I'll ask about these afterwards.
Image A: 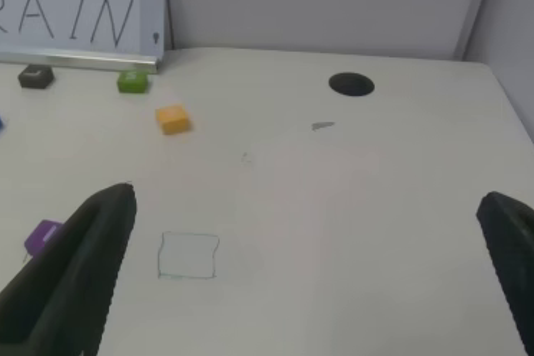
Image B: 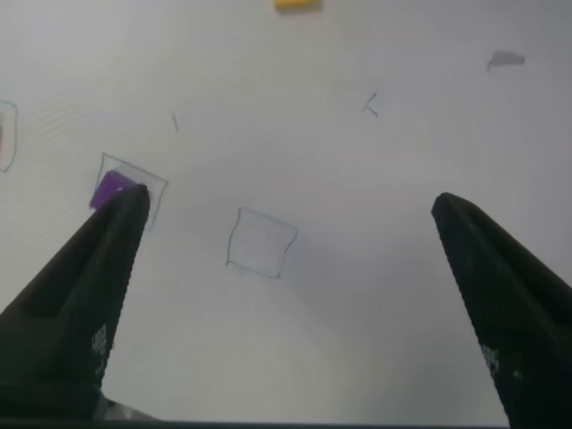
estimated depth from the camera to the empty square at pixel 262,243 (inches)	12.4
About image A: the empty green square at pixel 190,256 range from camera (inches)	15.7
